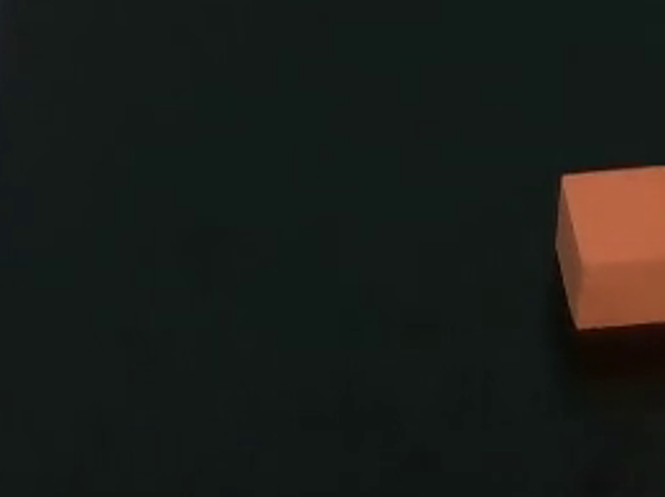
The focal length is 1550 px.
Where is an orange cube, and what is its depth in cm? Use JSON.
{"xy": [628, 258], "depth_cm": 53.2}
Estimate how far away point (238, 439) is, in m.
0.529
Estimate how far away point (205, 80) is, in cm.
65.3
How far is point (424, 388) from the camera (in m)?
0.542
